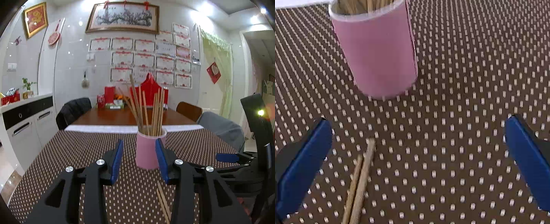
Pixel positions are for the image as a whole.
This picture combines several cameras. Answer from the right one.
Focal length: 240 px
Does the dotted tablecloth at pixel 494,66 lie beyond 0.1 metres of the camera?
Yes.

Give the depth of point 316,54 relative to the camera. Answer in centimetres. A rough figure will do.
About 34 centimetres.

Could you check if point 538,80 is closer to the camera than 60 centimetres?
Yes.

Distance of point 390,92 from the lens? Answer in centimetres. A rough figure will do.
About 27 centimetres.

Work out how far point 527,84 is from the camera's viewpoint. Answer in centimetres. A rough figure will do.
About 25 centimetres.

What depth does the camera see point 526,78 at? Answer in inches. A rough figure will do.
About 10 inches.

